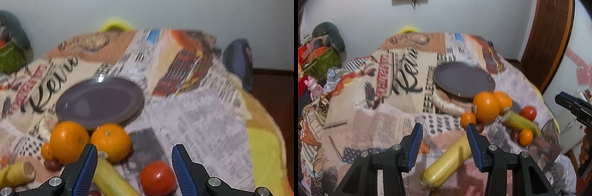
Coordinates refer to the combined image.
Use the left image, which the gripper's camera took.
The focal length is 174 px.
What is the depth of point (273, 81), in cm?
138.0
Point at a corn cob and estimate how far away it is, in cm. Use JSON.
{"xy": [121, 194], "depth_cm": 18.5}
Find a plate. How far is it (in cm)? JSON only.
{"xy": [99, 100], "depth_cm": 38.6}
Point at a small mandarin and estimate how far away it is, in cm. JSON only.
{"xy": [46, 151], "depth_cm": 25.5}
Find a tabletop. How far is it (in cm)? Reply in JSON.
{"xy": [209, 122], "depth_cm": 30.3}
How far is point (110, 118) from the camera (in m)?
0.332
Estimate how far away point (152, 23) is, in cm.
130.8
